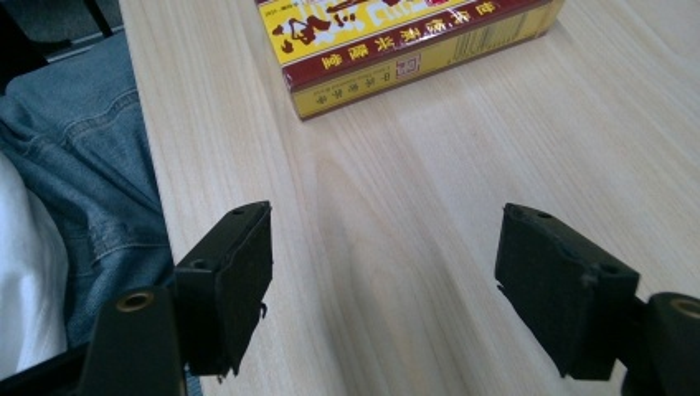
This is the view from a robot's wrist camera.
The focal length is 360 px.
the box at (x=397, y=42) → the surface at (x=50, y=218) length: 23.0 centimetres
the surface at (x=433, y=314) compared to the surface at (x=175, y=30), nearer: The surface at (x=433, y=314)
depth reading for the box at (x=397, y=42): 14.1 centimetres
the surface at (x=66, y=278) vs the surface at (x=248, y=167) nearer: The surface at (x=248, y=167)
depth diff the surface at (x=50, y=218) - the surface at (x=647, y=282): 9.7 centimetres
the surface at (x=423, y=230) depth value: 13.6 centimetres
